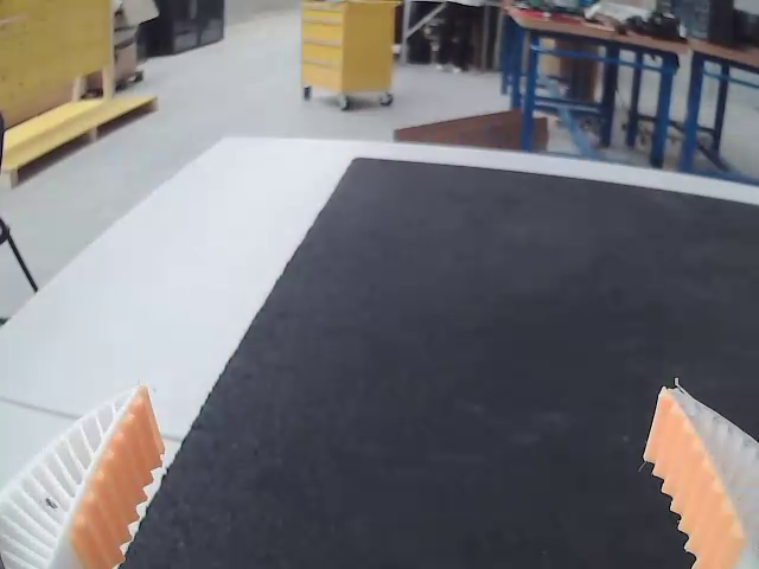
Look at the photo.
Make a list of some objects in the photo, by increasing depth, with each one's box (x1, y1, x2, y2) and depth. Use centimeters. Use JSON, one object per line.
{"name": "black mat", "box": [127, 160, 759, 569], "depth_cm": 48.2}
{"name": "blue workbench", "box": [678, 40, 759, 184], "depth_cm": 257.0}
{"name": "brown wooden board", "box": [394, 110, 549, 152], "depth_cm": 284.1}
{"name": "yellow wooden bench", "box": [0, 96, 157, 187], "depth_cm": 327.6}
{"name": "blue workbench", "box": [500, 7, 688, 167], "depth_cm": 407.3}
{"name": "yellow drawer cabinet", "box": [301, 0, 396, 110], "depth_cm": 410.3}
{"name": "black cabinet", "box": [145, 0, 224, 56], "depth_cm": 653.7}

